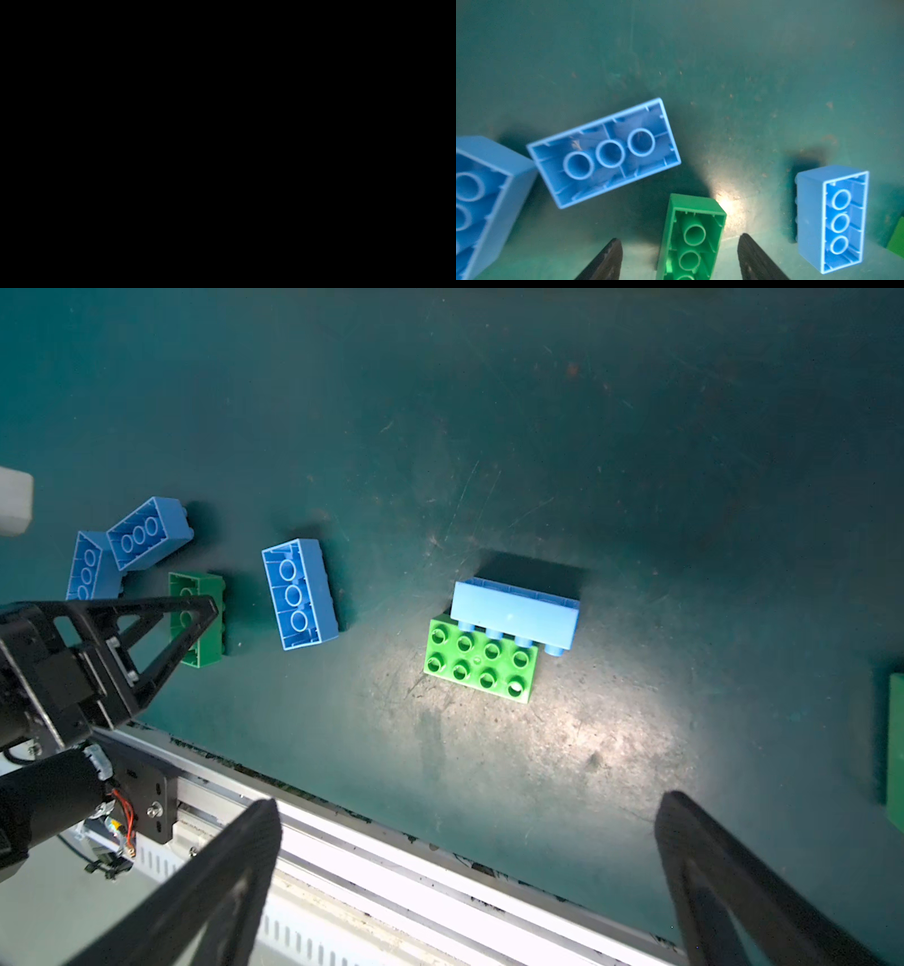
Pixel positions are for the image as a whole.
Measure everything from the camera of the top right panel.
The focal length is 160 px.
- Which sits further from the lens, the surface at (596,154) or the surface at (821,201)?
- The surface at (821,201).
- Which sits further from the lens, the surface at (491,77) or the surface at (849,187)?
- The surface at (849,187).
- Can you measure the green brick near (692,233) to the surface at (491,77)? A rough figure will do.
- 139 millimeters.
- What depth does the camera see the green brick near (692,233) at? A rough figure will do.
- 97 millimeters.
